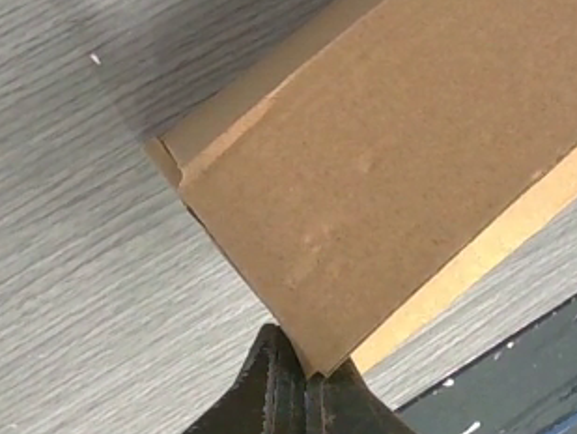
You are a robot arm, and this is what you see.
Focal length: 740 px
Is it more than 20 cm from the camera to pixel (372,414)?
no
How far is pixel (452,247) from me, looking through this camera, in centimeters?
11.3 cm
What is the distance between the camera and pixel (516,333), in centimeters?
30.2 cm
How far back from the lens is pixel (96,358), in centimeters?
24.0 cm
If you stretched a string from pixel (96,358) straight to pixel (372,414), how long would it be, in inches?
6.5 in
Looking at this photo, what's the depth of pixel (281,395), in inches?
4.0 in
